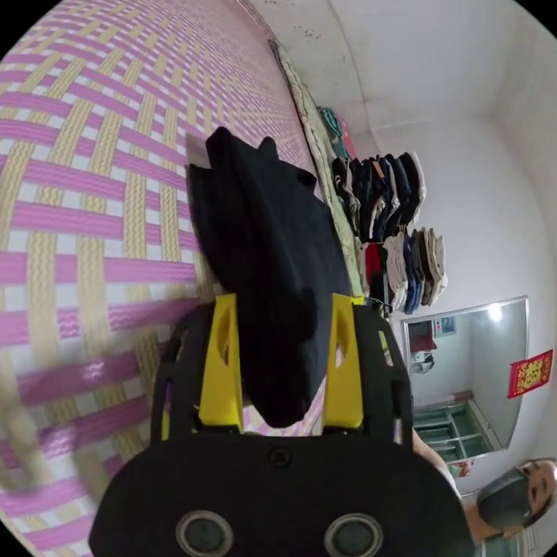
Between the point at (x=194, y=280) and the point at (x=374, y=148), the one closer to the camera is the point at (x=194, y=280).
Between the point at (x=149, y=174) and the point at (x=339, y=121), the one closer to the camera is the point at (x=149, y=174).
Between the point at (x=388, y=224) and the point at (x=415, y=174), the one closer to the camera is the point at (x=415, y=174).
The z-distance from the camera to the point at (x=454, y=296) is 58.8 inches.
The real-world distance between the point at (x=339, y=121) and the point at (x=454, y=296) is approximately 73.3 inches.
